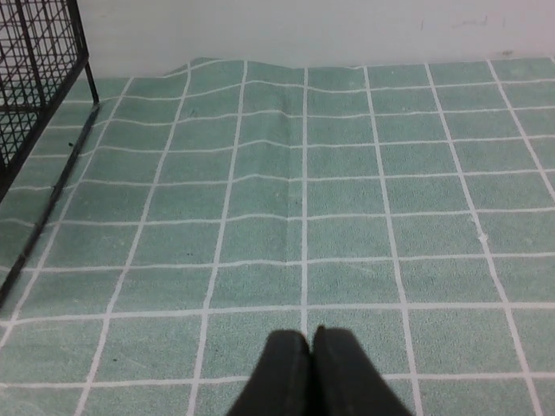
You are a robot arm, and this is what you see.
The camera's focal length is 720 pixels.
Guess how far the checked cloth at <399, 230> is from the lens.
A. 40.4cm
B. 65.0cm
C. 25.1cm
A
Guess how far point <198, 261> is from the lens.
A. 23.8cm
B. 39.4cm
B
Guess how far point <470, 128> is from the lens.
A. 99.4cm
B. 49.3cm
B
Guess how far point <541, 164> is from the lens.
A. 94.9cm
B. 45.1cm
B
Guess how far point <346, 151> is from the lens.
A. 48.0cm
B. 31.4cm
A
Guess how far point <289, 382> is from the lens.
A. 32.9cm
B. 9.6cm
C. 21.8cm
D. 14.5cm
B
